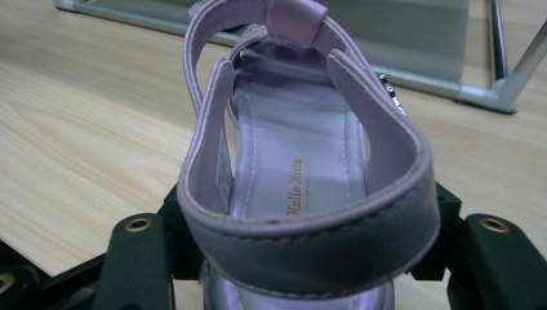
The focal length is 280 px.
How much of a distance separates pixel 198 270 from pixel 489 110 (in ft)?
0.732

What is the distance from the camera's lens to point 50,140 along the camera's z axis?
0.602ft

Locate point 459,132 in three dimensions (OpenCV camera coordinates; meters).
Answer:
(0.123, -0.015, 0.184)

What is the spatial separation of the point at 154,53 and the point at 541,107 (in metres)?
0.318

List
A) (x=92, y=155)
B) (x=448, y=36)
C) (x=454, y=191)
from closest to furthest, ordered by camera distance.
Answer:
(x=454, y=191)
(x=92, y=155)
(x=448, y=36)

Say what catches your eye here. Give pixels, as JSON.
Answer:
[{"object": "sandal", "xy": [303, 175]}]

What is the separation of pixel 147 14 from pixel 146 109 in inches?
7.32

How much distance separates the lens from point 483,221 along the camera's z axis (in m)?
0.066

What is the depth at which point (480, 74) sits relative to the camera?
22.9 centimetres

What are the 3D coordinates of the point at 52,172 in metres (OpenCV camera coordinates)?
(-0.131, 0.011, 0.164)

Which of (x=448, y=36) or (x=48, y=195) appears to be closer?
(x=48, y=195)

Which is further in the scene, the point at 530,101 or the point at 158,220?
the point at 530,101

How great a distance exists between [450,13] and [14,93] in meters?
0.432

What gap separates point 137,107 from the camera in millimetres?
206

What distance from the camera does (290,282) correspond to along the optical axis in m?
0.054

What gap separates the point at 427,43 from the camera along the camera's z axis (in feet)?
0.871

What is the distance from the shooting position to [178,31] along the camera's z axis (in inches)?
11.22

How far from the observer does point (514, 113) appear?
0.196 m
